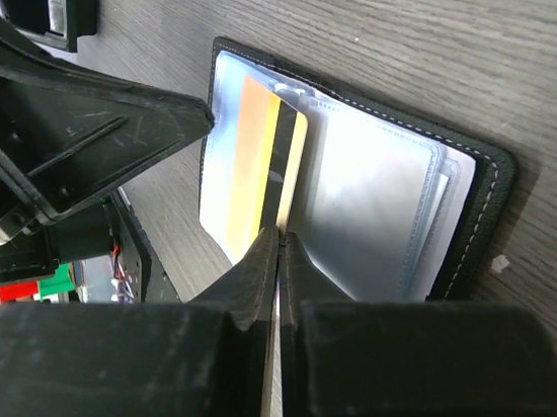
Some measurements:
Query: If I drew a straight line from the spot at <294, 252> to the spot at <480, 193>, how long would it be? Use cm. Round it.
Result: 5 cm
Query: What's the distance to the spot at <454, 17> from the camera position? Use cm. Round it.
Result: 9 cm
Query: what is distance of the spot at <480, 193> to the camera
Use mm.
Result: 92 mm
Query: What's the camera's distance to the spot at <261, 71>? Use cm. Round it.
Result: 16 cm
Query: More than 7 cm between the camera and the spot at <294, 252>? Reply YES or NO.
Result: YES
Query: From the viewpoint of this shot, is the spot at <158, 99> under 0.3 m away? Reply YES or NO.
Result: YES
